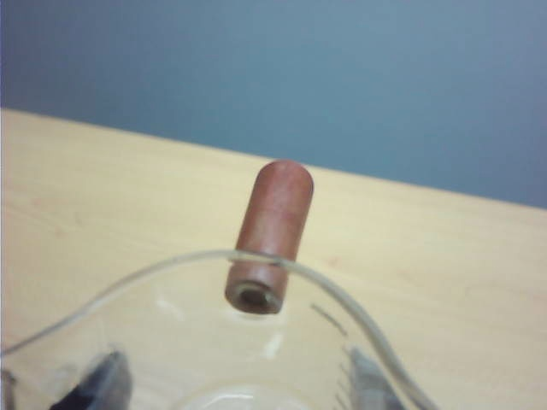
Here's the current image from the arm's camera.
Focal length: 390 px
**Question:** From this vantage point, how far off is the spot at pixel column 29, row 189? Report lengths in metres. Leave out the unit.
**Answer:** 0.418

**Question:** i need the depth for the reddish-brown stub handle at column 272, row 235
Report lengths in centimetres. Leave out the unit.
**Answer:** 9.5

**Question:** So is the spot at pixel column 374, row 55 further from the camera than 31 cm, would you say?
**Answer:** Yep.

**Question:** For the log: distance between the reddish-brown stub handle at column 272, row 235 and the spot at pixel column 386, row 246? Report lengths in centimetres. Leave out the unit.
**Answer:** 34.0

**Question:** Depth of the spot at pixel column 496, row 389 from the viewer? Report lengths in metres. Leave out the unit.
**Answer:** 0.282

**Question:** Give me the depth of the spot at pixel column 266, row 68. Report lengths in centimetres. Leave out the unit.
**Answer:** 47.7

